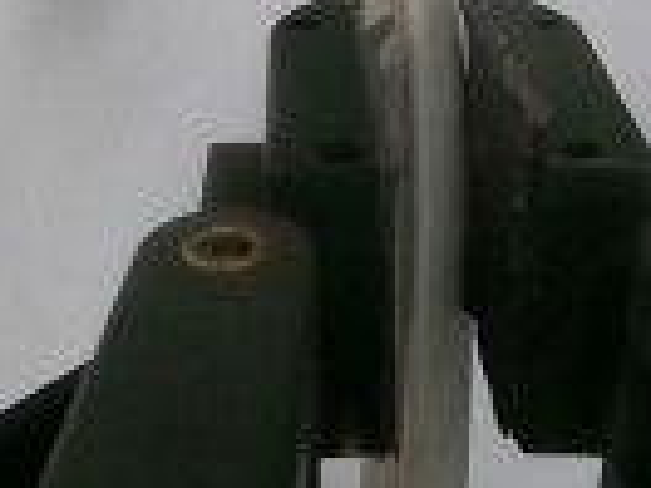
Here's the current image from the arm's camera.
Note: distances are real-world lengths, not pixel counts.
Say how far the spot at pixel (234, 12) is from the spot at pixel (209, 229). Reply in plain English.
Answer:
The distance separating the spot at pixel (234, 12) and the spot at pixel (209, 229) is roughly 13.1 centimeters.
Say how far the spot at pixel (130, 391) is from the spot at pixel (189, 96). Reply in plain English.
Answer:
The distance separating the spot at pixel (130, 391) and the spot at pixel (189, 96) is roughly 13.9 centimeters.
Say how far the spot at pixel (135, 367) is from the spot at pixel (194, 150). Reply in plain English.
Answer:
The distance separating the spot at pixel (135, 367) and the spot at pixel (194, 150) is roughly 13.2 centimeters.
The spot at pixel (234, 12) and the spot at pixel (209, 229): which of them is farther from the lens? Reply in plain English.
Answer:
Given the spot at pixel (234, 12) and the spot at pixel (209, 229), the farther one from the lens is the spot at pixel (234, 12).
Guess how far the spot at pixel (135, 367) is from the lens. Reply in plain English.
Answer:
The camera is separated from the spot at pixel (135, 367) by 6.7 centimeters.
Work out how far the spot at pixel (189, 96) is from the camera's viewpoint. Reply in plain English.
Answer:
The depth at the spot at pixel (189, 96) is 19.8 centimeters.
